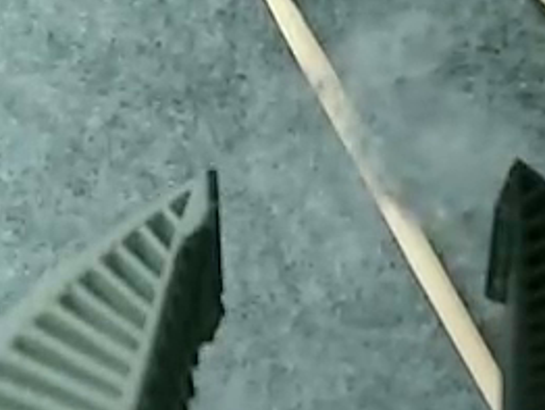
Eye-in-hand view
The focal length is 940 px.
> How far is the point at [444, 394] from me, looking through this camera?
It's roughly 19.9 cm from the lens.
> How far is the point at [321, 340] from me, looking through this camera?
It's roughly 19.6 cm from the lens.
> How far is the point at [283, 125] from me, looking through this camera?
It's roughly 18.4 cm from the lens.
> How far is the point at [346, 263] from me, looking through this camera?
It's roughly 19.1 cm from the lens.
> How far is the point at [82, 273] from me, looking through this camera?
It's roughly 11.2 cm from the lens.
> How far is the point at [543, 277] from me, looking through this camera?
It's roughly 10.9 cm from the lens.
